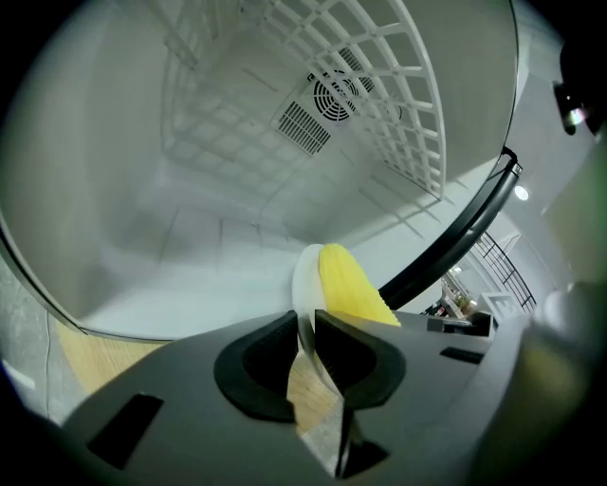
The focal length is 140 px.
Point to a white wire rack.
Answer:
(399, 85)

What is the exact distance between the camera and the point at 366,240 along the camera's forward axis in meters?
0.277

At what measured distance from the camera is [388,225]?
24.9 centimetres

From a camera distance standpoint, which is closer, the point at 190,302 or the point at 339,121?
the point at 190,302

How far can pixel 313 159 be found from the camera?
0.783 ft

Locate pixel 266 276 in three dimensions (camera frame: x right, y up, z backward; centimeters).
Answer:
(-5.0, -4.5, -18.1)

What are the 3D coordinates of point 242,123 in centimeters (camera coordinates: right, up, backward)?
(-8.6, 16.4, -15.5)

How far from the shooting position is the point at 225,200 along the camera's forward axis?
21.6 cm

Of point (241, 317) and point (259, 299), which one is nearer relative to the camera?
point (241, 317)

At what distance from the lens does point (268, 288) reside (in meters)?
0.171

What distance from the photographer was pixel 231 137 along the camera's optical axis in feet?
0.533

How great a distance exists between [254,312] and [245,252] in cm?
8.2

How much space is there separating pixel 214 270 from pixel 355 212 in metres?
0.285

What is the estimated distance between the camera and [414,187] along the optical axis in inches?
8.59

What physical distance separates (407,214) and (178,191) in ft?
1.231

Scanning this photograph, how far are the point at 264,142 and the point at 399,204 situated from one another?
258mm

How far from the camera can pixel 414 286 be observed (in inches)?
8.49

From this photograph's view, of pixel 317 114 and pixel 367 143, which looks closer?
pixel 317 114
